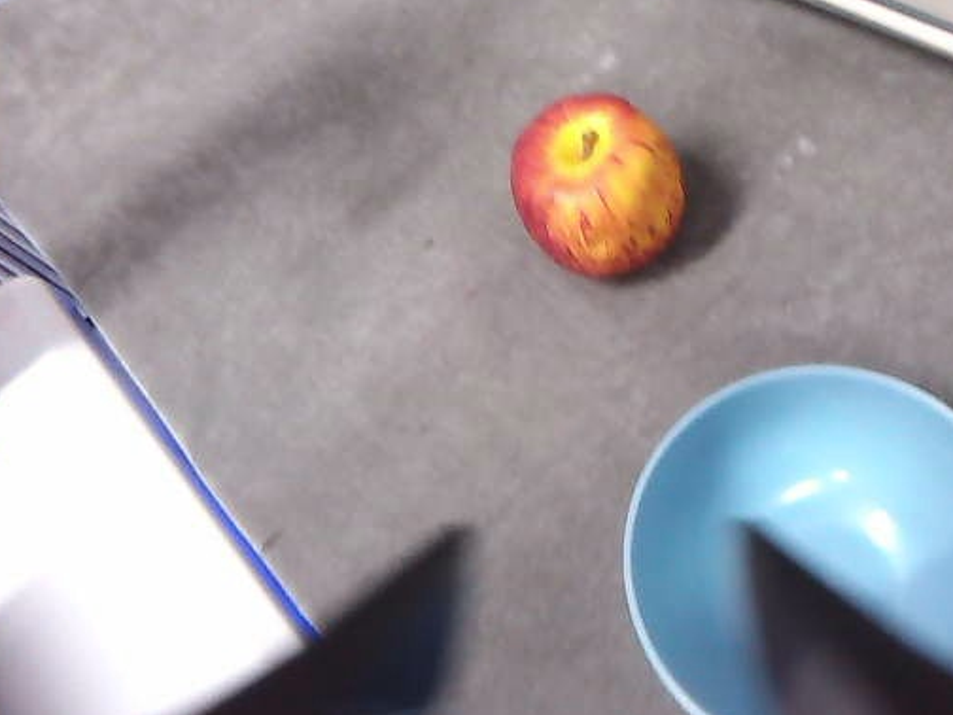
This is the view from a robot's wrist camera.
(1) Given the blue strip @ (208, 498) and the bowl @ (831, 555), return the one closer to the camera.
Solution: The bowl.
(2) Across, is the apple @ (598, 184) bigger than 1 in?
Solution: Yes.
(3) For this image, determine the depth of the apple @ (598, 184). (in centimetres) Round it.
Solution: 34 cm.
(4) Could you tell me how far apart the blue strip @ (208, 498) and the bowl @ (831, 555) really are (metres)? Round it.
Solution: 0.28 m.
